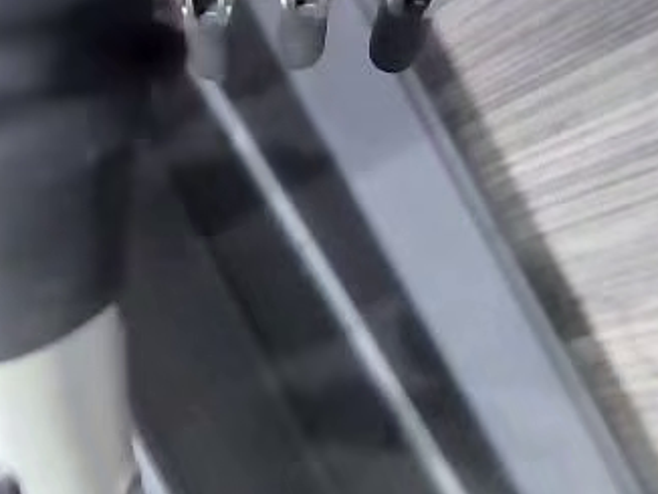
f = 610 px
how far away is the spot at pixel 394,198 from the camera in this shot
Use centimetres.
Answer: Seen from the camera, the spot at pixel 394,198 lies at a depth of 60.9 cm.
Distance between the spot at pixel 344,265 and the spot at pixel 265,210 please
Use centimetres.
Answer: The distance separating the spot at pixel 344,265 and the spot at pixel 265,210 is roughly 10.2 cm.
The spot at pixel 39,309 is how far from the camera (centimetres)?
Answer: The distance from the camera to the spot at pixel 39,309 is 6.2 cm.
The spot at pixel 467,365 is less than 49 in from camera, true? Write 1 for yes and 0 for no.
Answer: 1
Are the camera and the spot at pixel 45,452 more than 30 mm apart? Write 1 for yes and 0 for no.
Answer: 1
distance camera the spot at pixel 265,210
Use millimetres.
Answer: From where the picture was taken, the spot at pixel 265,210 is about 672 mm away.
